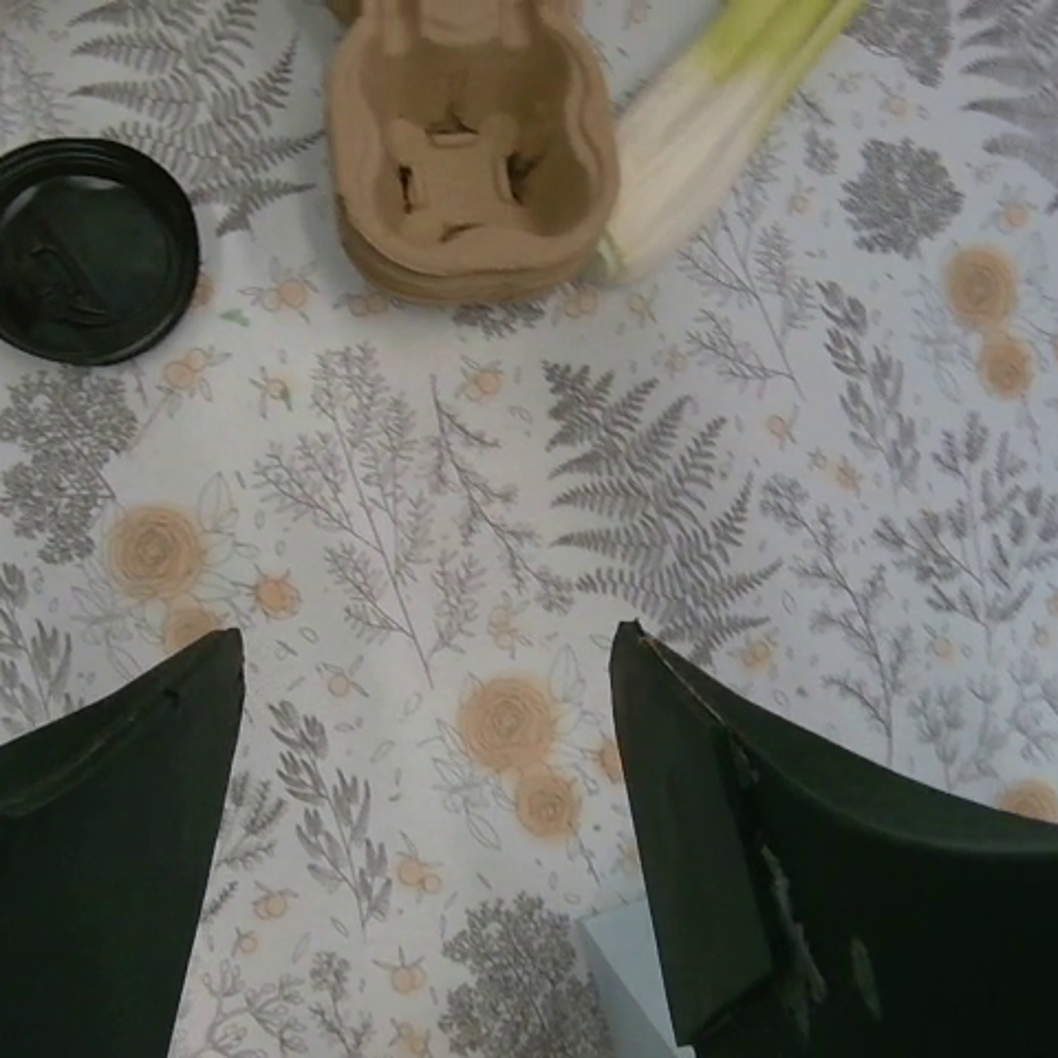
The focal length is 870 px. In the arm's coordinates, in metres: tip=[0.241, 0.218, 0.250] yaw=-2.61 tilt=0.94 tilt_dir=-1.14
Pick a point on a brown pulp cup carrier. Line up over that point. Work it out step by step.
Brown pulp cup carrier: at (470, 126)
Spot straight below the gripper: (361, 612)
Gap right in the image ~ 0.041 m
Gap up in the image ~ 0.201 m
Image right, in the arm's axes = (cos(yaw), sin(yaw)) = (cos(-2.61), sin(-2.61)) = (-0.862, -0.507)
Image up, in the arm's axes = (-sin(yaw), cos(yaw)) = (0.507, -0.862)
Move = gap right * image right + gap up * image up = 0.041 * (-0.862, -0.507) + 0.201 * (0.507, -0.862) = (0.067, -0.194) m
Target = tip + move = (0.241, 0.218) + (0.067, -0.194) = (0.308, 0.024) m
Length of the move = sqrt(0.067**2 + (-0.194)**2) = 0.205 m
Lined up to begin with (within 0.02 m)? 0.205 >= 0.02, so no
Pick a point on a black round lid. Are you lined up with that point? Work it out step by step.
Black round lid: at (73, 243)
Spot straight below the gripper: (361, 612)
Gap right in the image ~ -0.121 m
Gap up in the image ~ 0.152 m
Image right, in the arm's axes = (cos(yaw), sin(yaw)) = (cos(-2.61), sin(-2.61)) = (-0.862, -0.507)
Image up, in the arm's axes = (-sin(yaw), cos(yaw)) = (0.507, -0.862)
Move = gap right * image right + gap up * image up = -0.121 * (-0.862, -0.507) + 0.152 * (0.507, -0.862) = (0.181, -0.070) m
Target = tip + move = (0.241, 0.218) + (0.181, -0.070) = (0.422, 0.148) m
Length of the move = sqrt(0.181**2 + (-0.070)**2) = 0.194 m
Lined up (within 0.02 m)? 0.194 >= 0.02, so no
